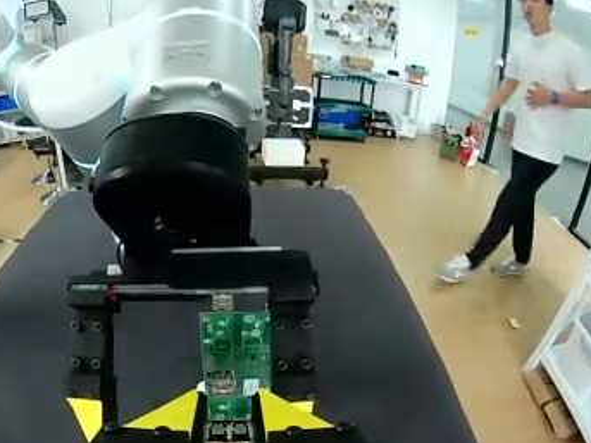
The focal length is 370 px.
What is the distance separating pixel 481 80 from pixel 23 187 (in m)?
4.937

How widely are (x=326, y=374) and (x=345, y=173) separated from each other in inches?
105.13

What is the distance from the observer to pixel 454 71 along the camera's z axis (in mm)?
4141

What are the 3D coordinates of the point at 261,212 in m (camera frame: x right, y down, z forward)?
(-0.067, -0.017, 0.710)

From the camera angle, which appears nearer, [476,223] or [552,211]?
[476,223]

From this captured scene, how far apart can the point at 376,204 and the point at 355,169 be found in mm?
648

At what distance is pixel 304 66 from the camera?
3.125 metres

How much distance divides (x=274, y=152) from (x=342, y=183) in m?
0.739

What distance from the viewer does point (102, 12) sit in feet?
9.488

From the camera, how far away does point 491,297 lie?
1.711 m

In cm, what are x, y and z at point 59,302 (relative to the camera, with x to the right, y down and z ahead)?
(-33.6, 11.1, 43.3)

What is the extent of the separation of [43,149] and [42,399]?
223.7 cm

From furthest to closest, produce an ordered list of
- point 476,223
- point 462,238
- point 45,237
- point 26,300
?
point 476,223, point 462,238, point 45,237, point 26,300

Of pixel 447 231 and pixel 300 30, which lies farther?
pixel 447 231

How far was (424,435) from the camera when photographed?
1.053 feet

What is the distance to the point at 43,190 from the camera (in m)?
2.431

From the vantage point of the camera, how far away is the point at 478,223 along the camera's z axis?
2441mm

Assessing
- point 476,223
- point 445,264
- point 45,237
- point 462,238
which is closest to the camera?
point 45,237

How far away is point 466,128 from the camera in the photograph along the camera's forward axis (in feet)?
12.332

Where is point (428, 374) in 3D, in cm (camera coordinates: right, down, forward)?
(16.7, 18.0, 39.5)

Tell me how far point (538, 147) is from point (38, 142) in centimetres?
291.4

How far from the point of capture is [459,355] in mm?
1348

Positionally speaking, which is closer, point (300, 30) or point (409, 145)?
point (300, 30)
